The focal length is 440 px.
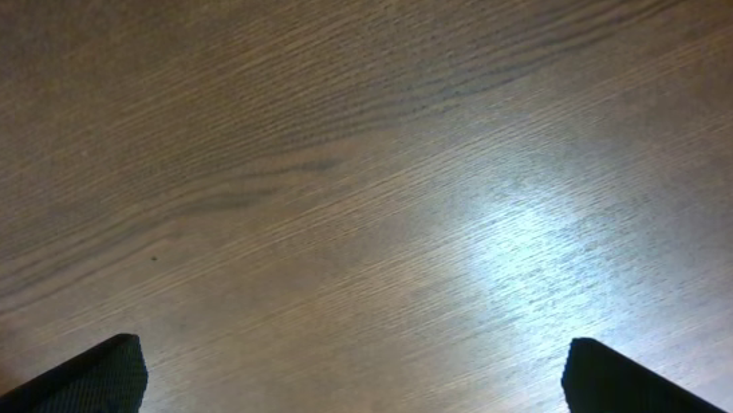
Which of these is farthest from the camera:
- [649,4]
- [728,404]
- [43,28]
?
[728,404]

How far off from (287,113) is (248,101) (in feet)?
0.069

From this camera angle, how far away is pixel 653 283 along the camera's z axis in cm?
30.3

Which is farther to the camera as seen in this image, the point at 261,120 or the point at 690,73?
the point at 690,73

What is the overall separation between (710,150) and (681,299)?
4.27 inches

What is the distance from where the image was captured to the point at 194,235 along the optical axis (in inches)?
9.77

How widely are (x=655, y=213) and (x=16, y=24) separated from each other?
1.223 feet

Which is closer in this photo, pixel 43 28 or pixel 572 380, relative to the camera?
pixel 572 380

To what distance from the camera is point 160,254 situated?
0.819 feet

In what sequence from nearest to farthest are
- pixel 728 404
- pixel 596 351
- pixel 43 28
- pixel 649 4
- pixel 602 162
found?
1. pixel 596 351
2. pixel 43 28
3. pixel 649 4
4. pixel 602 162
5. pixel 728 404

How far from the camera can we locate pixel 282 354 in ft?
0.938

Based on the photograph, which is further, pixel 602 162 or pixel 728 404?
pixel 728 404

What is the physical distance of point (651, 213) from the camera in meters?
0.282

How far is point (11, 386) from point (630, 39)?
425 millimetres

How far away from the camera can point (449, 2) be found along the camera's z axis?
220 mm

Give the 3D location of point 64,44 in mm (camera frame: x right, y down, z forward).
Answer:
(-147, -79, 204)

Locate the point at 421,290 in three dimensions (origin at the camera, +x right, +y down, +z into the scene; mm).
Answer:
(35, 54, 281)

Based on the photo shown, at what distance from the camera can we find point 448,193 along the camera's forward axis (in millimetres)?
259

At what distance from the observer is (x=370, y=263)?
26.9 cm

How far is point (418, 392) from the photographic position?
31.3 centimetres

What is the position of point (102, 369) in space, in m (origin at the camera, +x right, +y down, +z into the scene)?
(-0.049, 0.030, 0.079)

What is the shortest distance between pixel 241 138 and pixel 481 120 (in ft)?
0.435

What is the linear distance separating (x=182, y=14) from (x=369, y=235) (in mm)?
154
